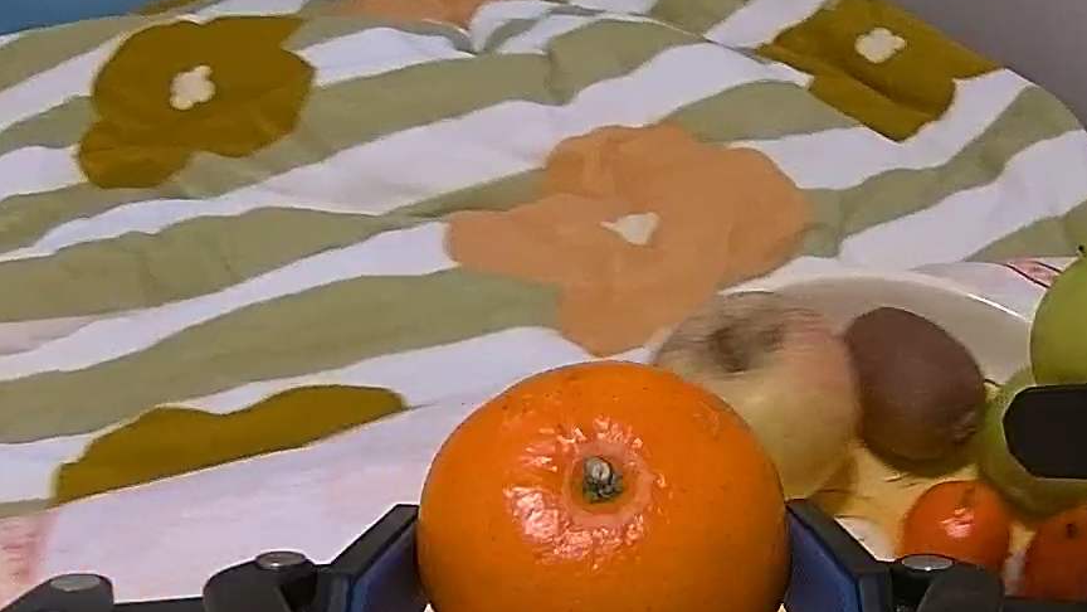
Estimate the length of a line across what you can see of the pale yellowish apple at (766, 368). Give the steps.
Real size ≈ 6.7 cm
Edges: (704, 305), (851, 454)
Size in the image = √((851 - 704)² + (454 - 305)²) = 209 px
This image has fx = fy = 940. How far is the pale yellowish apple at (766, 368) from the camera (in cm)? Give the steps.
Depth = focal length · real size / size in the image = 940 · 6.7 / 209 = 30.1 cm
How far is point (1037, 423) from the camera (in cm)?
16.2
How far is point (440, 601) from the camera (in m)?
0.129
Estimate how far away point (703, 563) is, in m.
0.122
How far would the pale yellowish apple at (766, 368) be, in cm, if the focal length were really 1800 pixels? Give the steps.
Depth = focal length · real size / size in the image = 1800 · 6.7 / 209 = 57.7 cm
